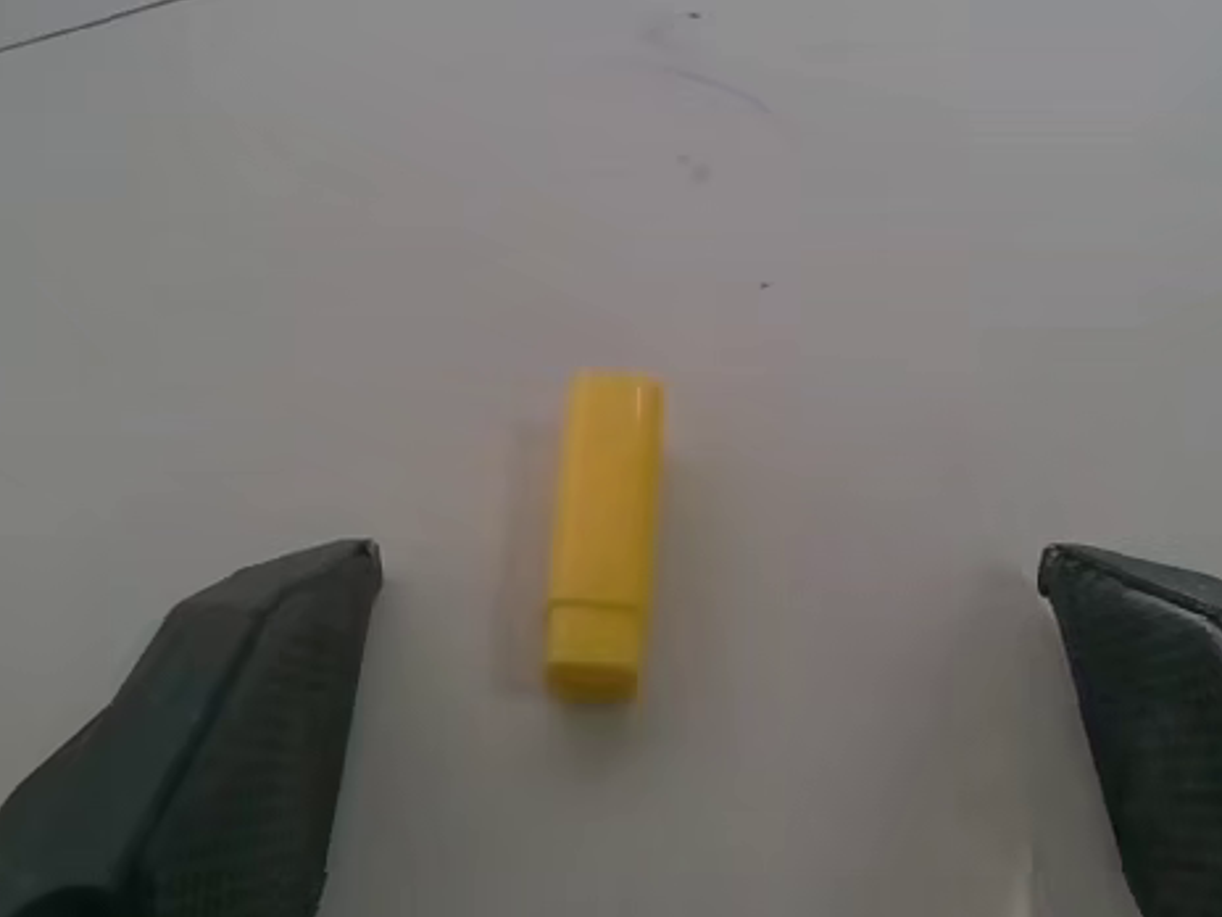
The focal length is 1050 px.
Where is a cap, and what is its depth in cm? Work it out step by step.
Position in the image: (601, 530)
Edge pixels: (592, 701), (617, 375)
Apparent size = √((617 - 592)² + (701 - 375)²) = 327 px
Physical size ≈ 3.2 cm
Depth = focal length × physical size / apparent size = 1050 × 3.2 / 327 = 10.3 cm
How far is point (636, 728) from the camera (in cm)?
9.9
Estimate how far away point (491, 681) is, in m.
0.100
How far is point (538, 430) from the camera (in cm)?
11.3
